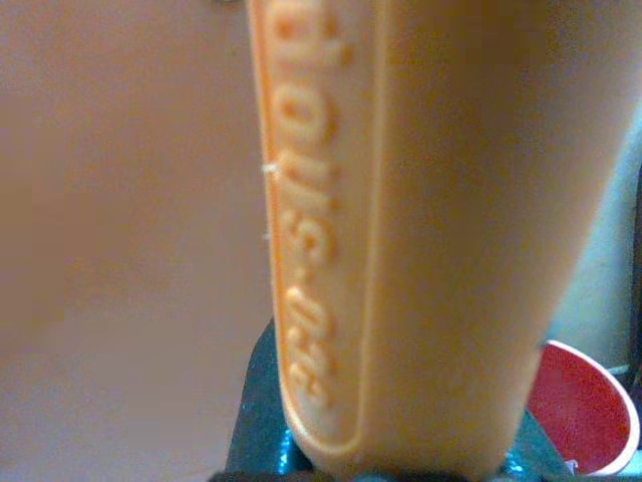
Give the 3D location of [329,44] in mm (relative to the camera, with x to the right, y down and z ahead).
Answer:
(1, -23, 47)

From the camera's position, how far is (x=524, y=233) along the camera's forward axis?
50 millimetres

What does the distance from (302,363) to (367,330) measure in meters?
0.016

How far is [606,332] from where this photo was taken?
909 millimetres

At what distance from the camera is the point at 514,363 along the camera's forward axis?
0.061 metres

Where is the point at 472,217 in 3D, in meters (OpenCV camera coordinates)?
(0.017, -0.003, 0.048)

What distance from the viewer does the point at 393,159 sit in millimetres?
48

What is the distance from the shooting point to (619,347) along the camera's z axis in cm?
91.7

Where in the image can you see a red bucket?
(582, 412)

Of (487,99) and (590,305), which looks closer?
(487,99)

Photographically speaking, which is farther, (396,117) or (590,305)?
(590,305)

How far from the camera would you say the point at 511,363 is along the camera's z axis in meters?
0.060

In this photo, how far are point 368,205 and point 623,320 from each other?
108.7 cm

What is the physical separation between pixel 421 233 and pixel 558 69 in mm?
22

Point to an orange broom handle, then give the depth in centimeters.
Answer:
(401, 231), 5.1 centimeters

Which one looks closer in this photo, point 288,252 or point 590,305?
point 288,252

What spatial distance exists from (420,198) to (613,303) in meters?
1.056

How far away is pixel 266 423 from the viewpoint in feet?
0.237

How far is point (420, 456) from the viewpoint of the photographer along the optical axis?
0.213ft
